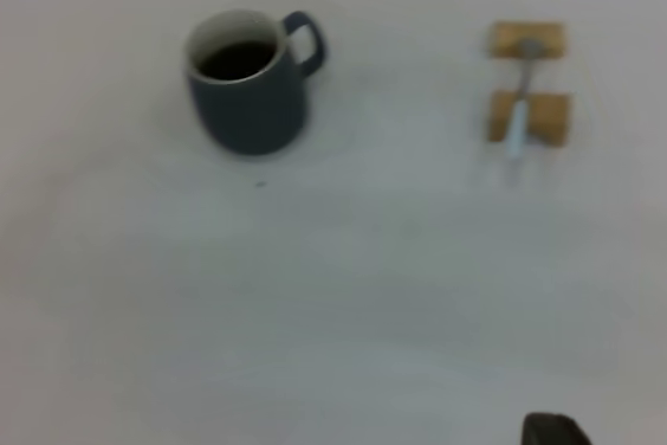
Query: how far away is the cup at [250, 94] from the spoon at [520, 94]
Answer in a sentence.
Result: Measured in 3D, the distance from the spoon to the cup is 21.3 cm.
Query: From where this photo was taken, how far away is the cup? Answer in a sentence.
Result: The z-distance from the camera to the cup is 53.8 cm.
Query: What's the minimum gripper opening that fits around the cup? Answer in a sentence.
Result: To grasp the cup, the gripper must open about 9.3 cm.
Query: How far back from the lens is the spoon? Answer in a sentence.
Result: The distance between the lens and the spoon is 57.2 cm.
